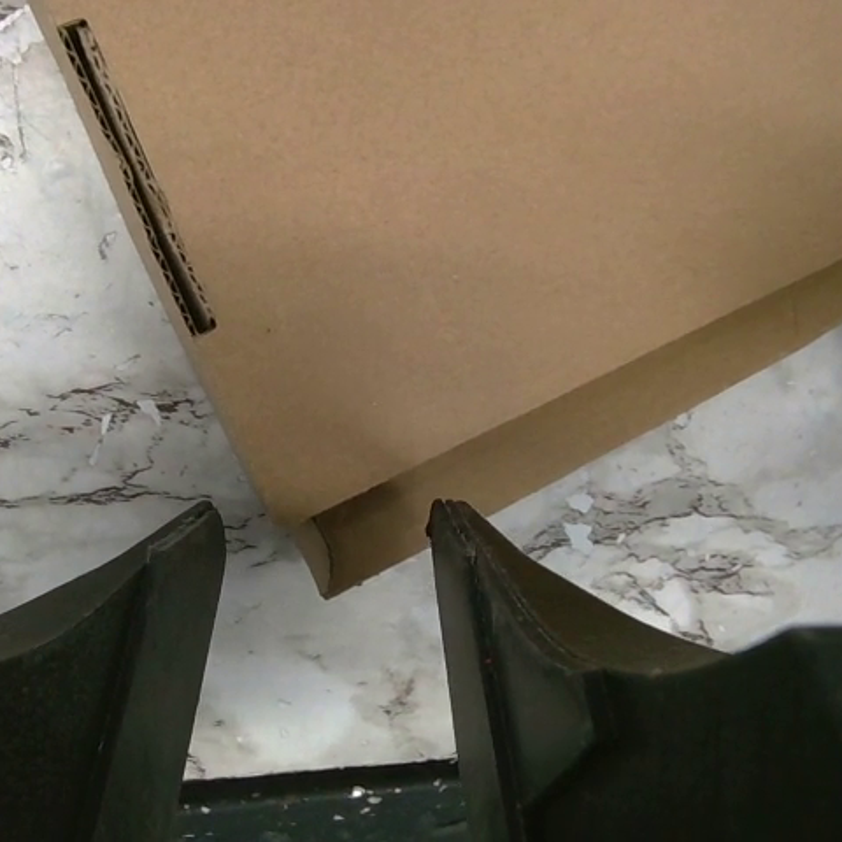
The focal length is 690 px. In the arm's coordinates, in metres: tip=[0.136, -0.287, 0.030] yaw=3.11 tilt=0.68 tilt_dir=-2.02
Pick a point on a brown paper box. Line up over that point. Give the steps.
Brown paper box: pixel (472, 237)
Going straight down, the gripper lands at: (317, 502)
Error right in the picture ≈ 0.025 m
Error up in the picture ≈ 0.058 m
Picture right, in the arm's axes = (cos(yaw), sin(yaw)) = (cos(3.11), sin(3.11)) = (-1.000, 0.032)
Picture up, in the arm's axes = (-sin(yaw), cos(yaw)) = (-0.032, -1.000)
Move = error right × picture right + error up × picture up = 0.025 × (-1.000, 0.032) + 0.058 × (-0.032, -1.000) = (-0.027, -0.057) m
Target = tip + move = (0.136, -0.287) + (-0.027, -0.057) = (0.109, -0.344) m
Length of the move = √((-0.027)² + (-0.057)²) = 0.063 m
Lined up already (within 0.02 m)? 0.063 ≥ 0.02, so no
